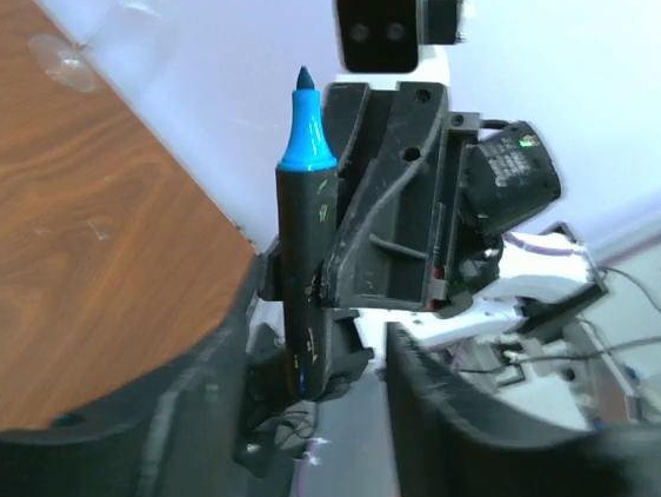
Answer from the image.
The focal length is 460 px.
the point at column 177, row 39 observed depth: 25.6 in.
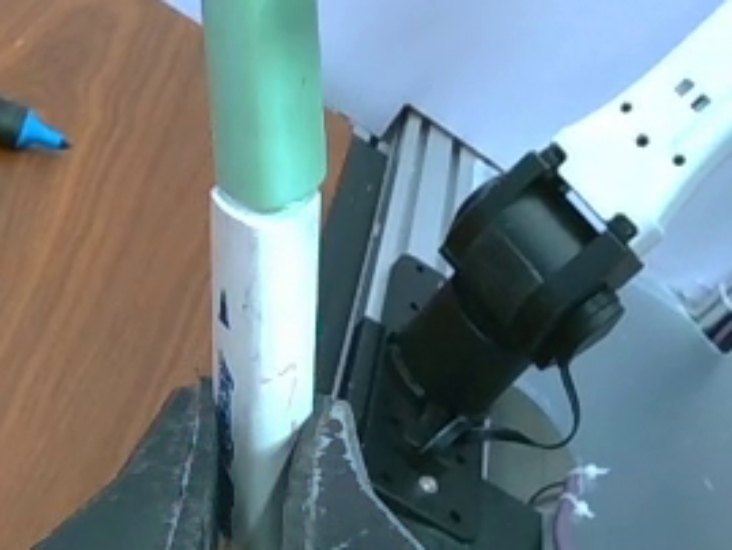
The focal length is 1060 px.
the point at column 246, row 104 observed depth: 4.3 in.
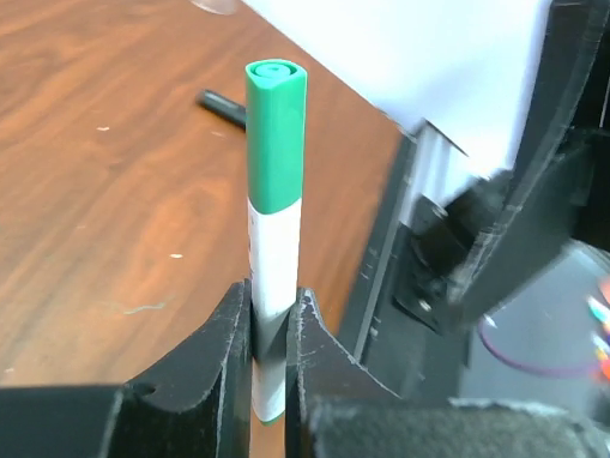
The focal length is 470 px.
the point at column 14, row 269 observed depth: 12.5 in.
